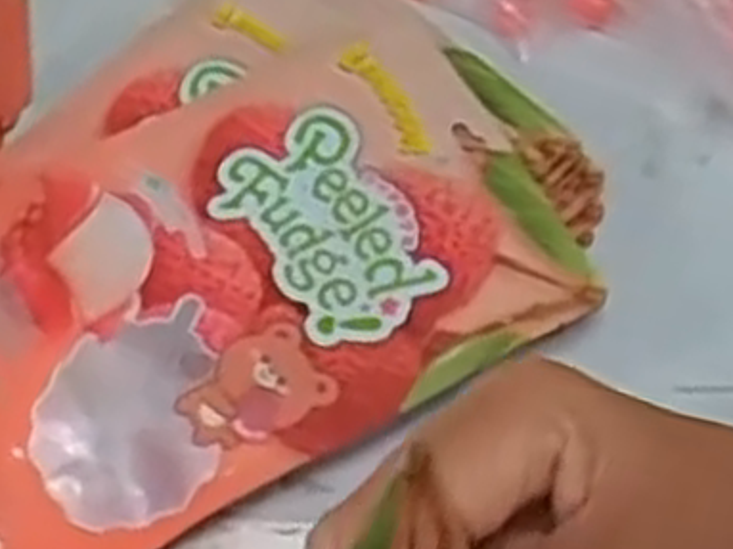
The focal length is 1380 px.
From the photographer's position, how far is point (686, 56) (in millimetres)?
578

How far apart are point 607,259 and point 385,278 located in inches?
4.22

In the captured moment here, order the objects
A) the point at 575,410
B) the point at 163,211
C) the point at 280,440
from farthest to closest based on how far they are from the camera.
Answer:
the point at 163,211, the point at 280,440, the point at 575,410

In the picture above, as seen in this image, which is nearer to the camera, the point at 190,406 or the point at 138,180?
the point at 190,406

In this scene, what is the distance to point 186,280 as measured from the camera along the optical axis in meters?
0.510

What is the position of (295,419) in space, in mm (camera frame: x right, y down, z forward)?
(-24, 50, 479)

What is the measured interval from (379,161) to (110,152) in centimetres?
10.7

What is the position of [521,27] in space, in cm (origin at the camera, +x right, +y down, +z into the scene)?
(7.1, -11.2, 63.0)

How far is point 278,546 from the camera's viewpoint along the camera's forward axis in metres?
0.490

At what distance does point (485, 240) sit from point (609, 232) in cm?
7.9

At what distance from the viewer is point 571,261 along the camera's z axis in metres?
0.507

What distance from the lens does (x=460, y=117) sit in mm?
536

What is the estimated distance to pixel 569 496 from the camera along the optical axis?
28.9 centimetres

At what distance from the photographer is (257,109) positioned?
545 millimetres

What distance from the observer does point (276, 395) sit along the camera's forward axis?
483 millimetres

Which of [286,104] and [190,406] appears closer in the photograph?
[190,406]

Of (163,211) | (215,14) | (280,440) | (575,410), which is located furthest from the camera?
(215,14)

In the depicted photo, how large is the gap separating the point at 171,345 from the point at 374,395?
7.4 cm

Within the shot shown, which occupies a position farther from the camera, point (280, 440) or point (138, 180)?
point (138, 180)

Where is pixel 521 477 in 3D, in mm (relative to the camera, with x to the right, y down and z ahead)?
(33, 43, 289)

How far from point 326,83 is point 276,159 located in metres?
0.037

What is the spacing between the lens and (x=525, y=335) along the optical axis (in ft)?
1.594
